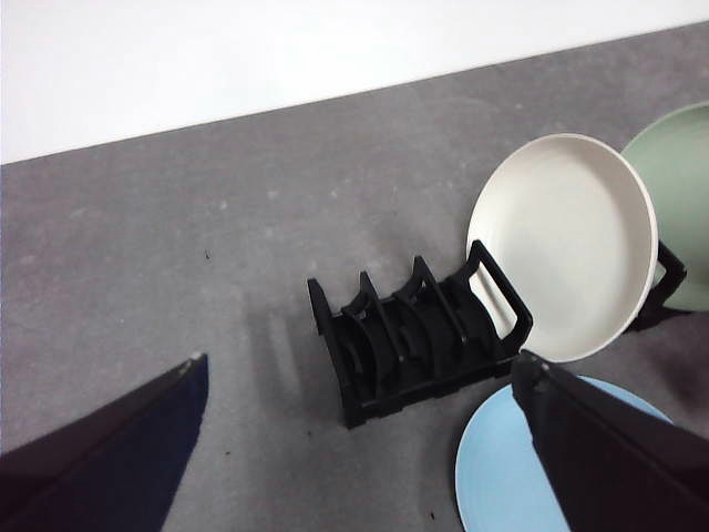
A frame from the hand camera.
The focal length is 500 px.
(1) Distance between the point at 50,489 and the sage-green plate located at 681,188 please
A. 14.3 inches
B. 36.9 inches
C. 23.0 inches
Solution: C. 23.0 inches
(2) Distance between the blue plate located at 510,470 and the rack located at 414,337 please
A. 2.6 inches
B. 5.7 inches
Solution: B. 5.7 inches
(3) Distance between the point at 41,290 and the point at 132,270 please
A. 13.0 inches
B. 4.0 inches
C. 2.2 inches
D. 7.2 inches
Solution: B. 4.0 inches
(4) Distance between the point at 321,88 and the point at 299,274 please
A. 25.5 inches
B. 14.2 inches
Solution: B. 14.2 inches
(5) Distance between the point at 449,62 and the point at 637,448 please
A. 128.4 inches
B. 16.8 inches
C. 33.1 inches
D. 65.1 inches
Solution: C. 33.1 inches
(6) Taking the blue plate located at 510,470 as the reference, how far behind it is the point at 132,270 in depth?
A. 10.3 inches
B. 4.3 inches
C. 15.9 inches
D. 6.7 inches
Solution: D. 6.7 inches
